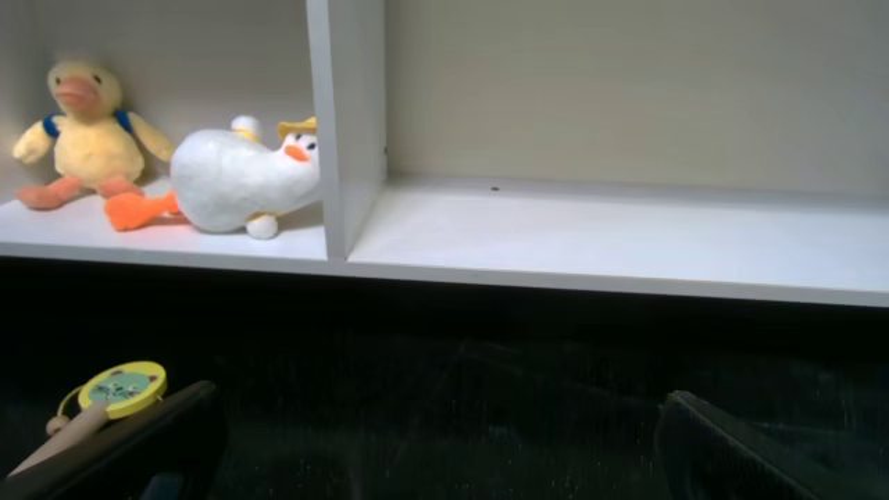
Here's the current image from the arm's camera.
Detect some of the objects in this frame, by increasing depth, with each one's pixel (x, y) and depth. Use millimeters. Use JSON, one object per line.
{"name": "yellow rattle drum", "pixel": [127, 389], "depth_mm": 298}
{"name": "white duck plush toy", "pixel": [224, 181], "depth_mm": 310}
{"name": "yellow duck plush toy", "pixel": [96, 147], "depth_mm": 376}

